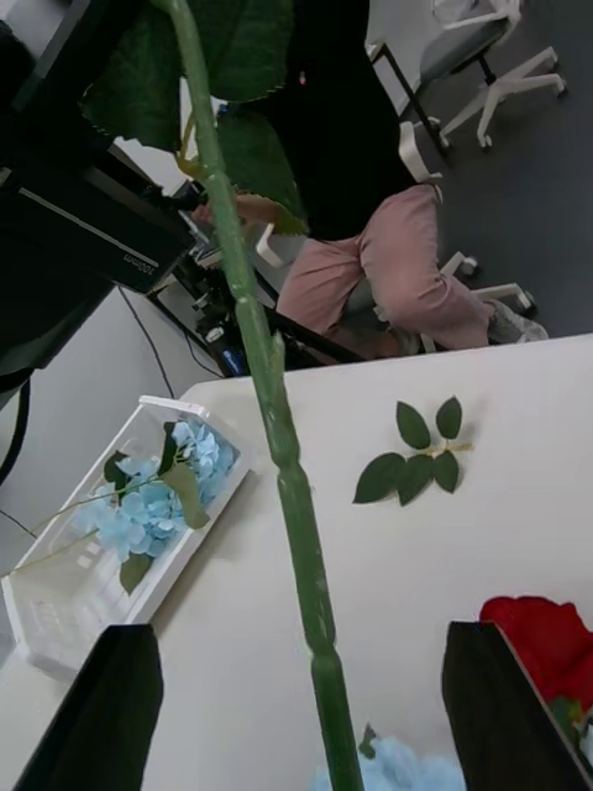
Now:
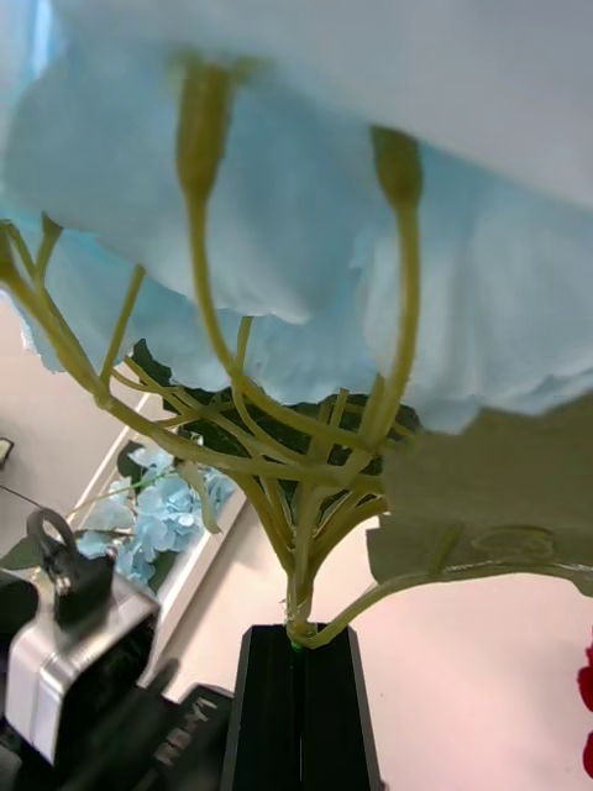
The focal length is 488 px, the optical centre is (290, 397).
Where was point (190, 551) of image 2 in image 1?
[166, 555]
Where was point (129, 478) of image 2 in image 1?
[113, 484]
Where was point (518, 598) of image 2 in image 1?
[449, 594]
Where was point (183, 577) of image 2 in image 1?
[158, 576]
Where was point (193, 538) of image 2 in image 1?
[170, 542]
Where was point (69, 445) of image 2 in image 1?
[47, 459]
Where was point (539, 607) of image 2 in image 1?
[465, 601]
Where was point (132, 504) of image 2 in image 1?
[115, 507]
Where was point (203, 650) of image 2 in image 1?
[170, 645]
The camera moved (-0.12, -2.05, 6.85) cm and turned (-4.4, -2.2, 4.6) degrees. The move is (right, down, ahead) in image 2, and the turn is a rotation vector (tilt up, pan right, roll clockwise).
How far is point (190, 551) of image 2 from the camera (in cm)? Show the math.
In image 1: (166, 555)
Lens distortion: small
With the camera's turn undone = (166, 555) rotated by (4.4, 2.2, -4.6) degrees = (199, 522)
Parallax in y = 522 − 551 = -29 px
Pixels from centre = 522 − 397 = 125 px
Depth = (focal length × move down − pixels from centre × move ahead) ÷ parallax = (488 × (-2.05) − 125 × 6.85) ÷ (-29) = (-1000.4 − 856.25) ÷ (-29) = -1856.65 ÷ (-29) = 64.0 cm
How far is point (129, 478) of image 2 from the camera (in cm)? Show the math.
In image 1: (113, 484)
Lens distortion: small
With the camera's turn undone = (113, 484) rotated by (4.4, 2.2, -4.6) degrees = (142, 458)
Parallax in y = 458 − 478 = -20 px
Pixels from centre = 458 − 397 = 61 px
Depth = (focal length × move down − pixels from centre × move ahead) ÷ parallax = (488 × (-2.05) − 61 × 6.85) ÷ (-20) = (-1000.4 − 417.85) ÷ (-20) = -1418.25 ÷ (-20) = 70.9 cm
